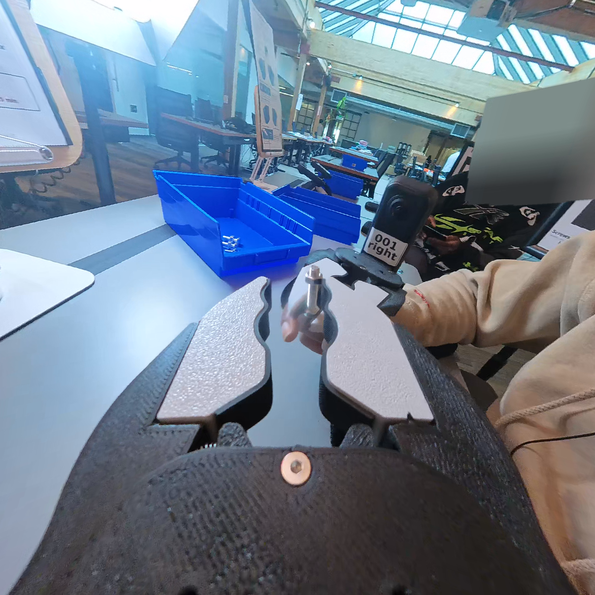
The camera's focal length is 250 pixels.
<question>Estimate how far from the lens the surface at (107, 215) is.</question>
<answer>53.0cm</answer>
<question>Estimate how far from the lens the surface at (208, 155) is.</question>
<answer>467.8cm</answer>
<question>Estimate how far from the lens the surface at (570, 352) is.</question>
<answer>24.9cm</answer>
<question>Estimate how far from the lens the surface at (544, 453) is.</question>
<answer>23.1cm</answer>
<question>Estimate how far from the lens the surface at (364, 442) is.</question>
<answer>5.7cm</answer>
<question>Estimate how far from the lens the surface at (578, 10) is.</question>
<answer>335.4cm</answer>
